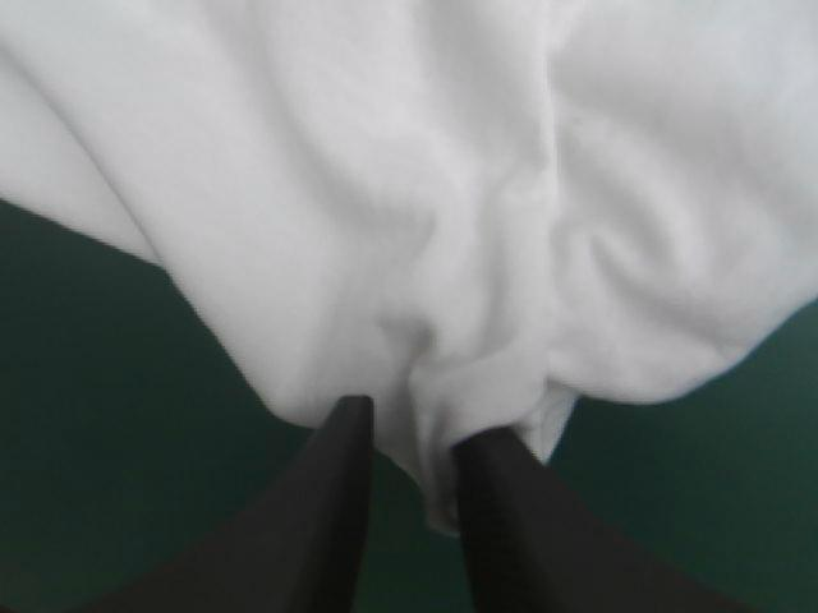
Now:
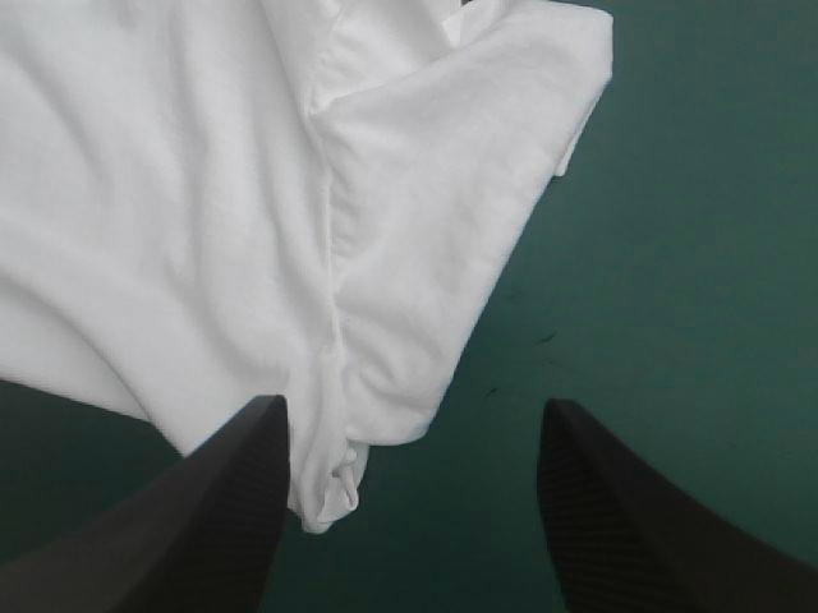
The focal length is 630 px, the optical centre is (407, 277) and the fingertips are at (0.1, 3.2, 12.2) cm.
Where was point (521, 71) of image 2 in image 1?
out of view
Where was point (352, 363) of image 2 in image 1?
[576, 216]
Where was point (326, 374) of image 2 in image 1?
[517, 233]
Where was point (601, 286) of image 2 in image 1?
out of view
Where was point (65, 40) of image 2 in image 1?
out of view
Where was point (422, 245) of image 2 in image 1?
out of view
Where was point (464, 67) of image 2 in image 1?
out of view
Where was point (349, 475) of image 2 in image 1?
[535, 446]
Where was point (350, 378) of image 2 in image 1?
[572, 248]
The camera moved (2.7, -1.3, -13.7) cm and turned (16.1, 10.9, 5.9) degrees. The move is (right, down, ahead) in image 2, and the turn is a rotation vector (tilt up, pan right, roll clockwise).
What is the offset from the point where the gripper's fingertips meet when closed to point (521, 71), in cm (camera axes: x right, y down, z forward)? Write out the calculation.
Match in image 1: out of view, so can't triangulate
Estimated depth ≈ 24.0 cm
Right of the camera = (x − centre x) × depth ÷ focal length = (521 − 407) × 24.0 ÷ 630 = 4.3 cm
Down from the camera = (y − centre y) × depth ÷ focal length = (71 − 277) × 24.0 ÷ 630 = -7.8 cm
From the fingertips = (right, down, depth) − fingertips = (4.3, -7.8, 24.0) − (0.1, 3.2, 12.2) = (4.2, -11.0, 11.8) cm
Between the fingers? no
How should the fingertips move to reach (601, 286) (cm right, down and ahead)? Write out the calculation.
Match in image 1: out of view, so can't triangulate
Estimated depth ≈ 26.3 cm
Right of the camera = (x − centre x) × depth ÷ focal length = (601 − 407) × 26.3 ÷ 630 = 8.1 cm
Down from the camera = (y − centre y) × depth ÷ focal length = (286 − 277) × 26.3 ÷ 630 = 0.4 cm
From the fingertips = (right, down, depth) − fingertips = (8.1, 0.4, 26.3) − (0.1, 3.2, 12.2) = (8.0, -2.8, 14.1) cm
Between the fingers? no
